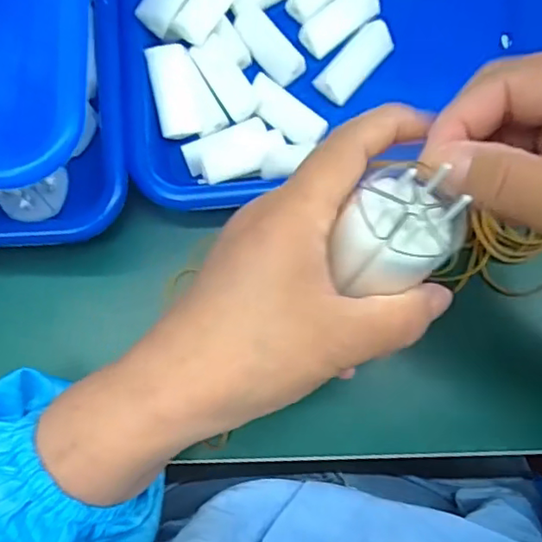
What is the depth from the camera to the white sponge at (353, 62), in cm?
32.1
